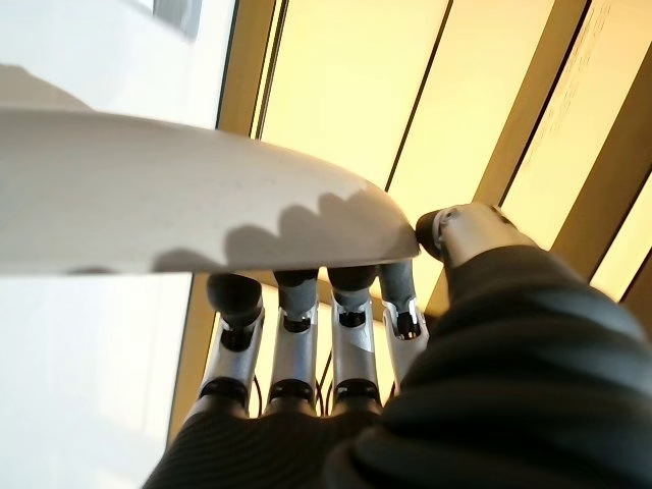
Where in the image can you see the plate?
[182, 193]

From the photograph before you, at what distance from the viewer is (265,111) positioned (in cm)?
49.9
